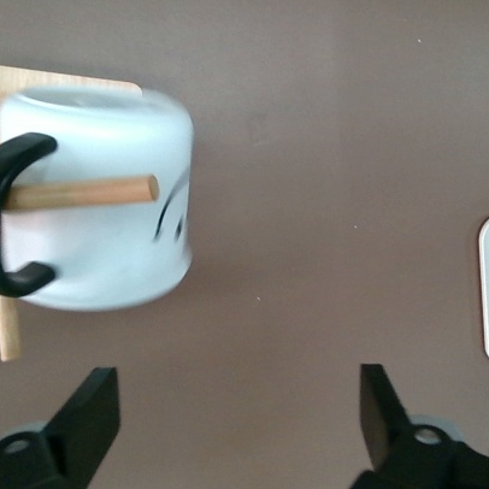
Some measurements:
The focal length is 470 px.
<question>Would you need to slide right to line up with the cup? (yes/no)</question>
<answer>No</answer>
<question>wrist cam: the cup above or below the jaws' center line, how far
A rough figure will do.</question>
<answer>Up 4 centimeters</answer>
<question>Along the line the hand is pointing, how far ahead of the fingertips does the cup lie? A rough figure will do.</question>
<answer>4 centimeters</answer>
